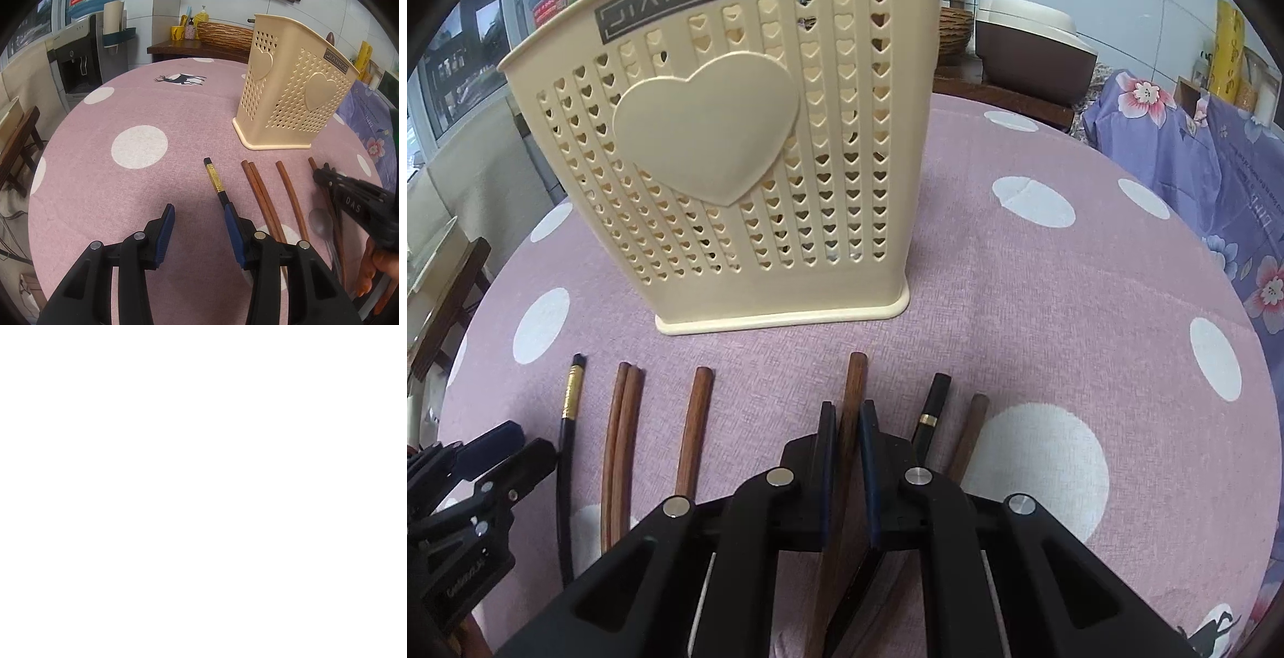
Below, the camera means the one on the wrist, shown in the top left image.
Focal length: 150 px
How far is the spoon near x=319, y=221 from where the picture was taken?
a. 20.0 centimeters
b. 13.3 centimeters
b

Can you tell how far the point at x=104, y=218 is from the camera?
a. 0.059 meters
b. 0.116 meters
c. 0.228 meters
b

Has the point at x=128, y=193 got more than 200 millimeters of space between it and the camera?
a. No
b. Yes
a

